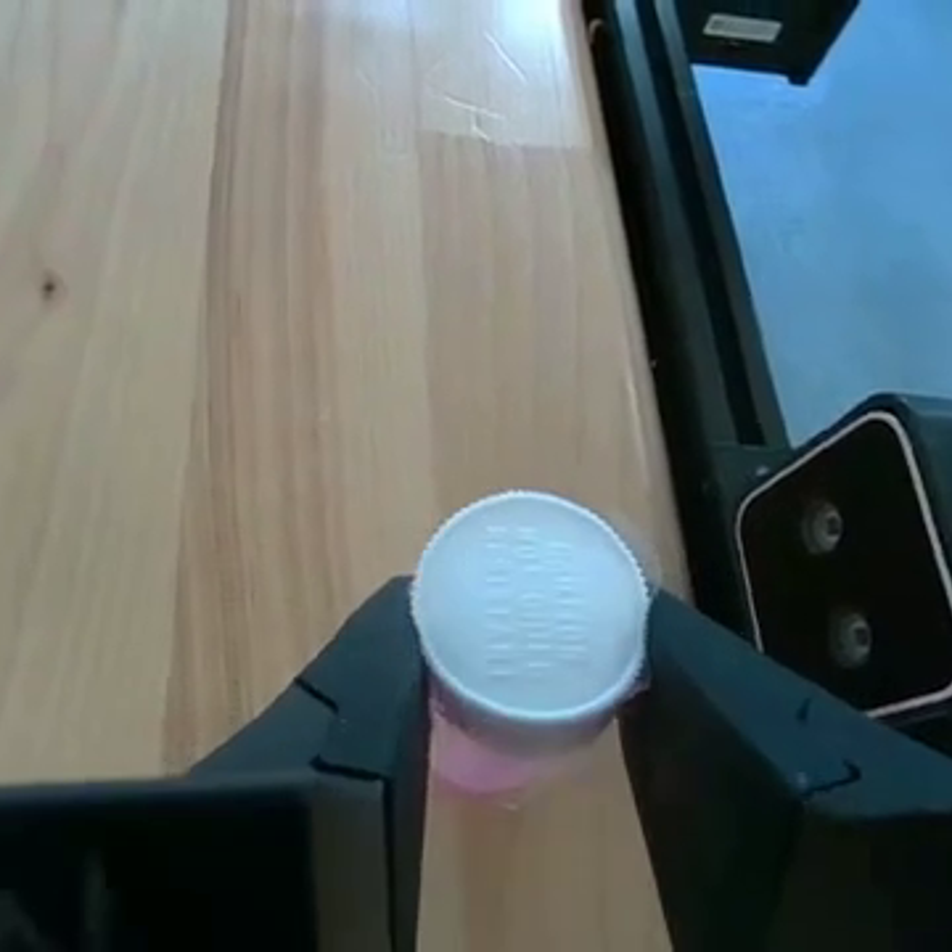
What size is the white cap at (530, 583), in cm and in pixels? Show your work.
Physical span ~ 2.8 cm
Edges: (530, 493), (530, 747)
Apparent span = 747 - 493 = 254 px
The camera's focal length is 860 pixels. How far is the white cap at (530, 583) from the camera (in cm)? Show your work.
Distance from the camera = focal length * physical span / apparent span = 860 * 2.8 / 254 = 9.5 cm
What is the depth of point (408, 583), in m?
0.103
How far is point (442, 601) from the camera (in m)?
0.092
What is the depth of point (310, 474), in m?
0.165
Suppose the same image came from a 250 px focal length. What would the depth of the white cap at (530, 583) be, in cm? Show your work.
Distance from the camera = focal length * physical span / apparent span = 250 * 2.8 / 254 = 2.8 cm
